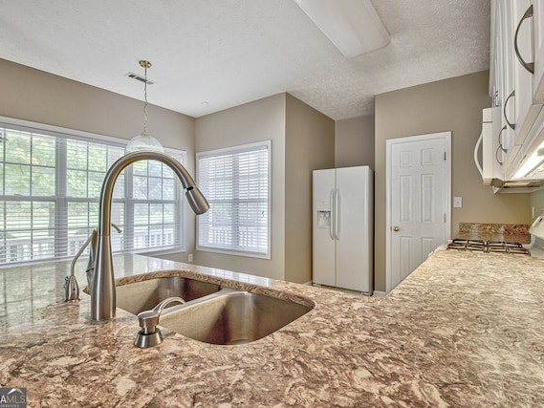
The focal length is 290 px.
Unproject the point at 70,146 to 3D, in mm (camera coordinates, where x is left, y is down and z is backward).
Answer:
(2308, -657, -3279)

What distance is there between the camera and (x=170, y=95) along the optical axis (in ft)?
12.3

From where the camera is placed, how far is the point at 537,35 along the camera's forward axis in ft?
1.90

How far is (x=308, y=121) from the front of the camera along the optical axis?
163 inches

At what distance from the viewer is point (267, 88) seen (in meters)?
3.54

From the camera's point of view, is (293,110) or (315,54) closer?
(315,54)

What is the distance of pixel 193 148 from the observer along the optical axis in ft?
15.3

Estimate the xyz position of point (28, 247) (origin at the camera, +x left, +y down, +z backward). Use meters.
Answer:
(2.52, 0.45, -2.97)

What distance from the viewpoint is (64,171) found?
3.25 m

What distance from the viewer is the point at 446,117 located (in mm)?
3233

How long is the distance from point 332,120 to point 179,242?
317 centimetres

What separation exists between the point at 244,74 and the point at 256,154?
1083mm

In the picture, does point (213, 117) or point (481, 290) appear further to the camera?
point (213, 117)

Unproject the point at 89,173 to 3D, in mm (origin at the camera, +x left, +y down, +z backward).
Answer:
(2207, -371, -3465)

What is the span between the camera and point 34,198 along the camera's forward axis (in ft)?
9.91

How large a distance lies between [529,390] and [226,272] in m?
1.12

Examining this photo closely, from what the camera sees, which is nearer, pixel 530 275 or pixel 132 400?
pixel 132 400

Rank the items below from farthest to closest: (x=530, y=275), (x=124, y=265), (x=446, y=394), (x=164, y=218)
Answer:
(x=164, y=218)
(x=124, y=265)
(x=530, y=275)
(x=446, y=394)

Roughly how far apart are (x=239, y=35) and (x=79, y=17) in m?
1.23

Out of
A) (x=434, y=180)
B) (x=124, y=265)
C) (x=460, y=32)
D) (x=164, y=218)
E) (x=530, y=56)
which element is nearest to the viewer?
(x=530, y=56)

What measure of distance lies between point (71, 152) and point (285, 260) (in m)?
2.82

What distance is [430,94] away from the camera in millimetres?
3329

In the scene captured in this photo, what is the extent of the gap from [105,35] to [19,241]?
2195 millimetres
